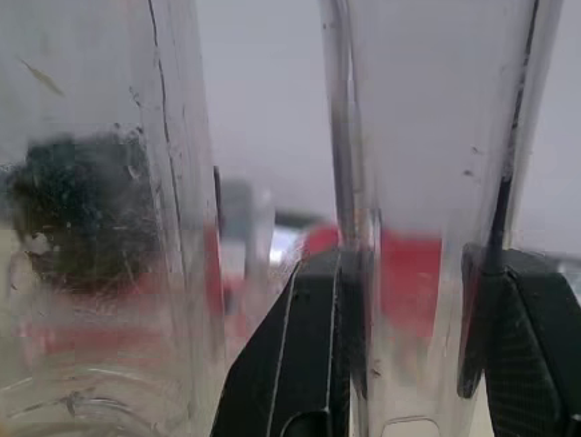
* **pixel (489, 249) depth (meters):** 0.072
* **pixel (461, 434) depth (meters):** 0.095
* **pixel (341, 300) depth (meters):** 0.077
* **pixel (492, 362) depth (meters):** 0.080
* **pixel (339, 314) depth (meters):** 0.074
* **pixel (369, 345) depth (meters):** 0.082
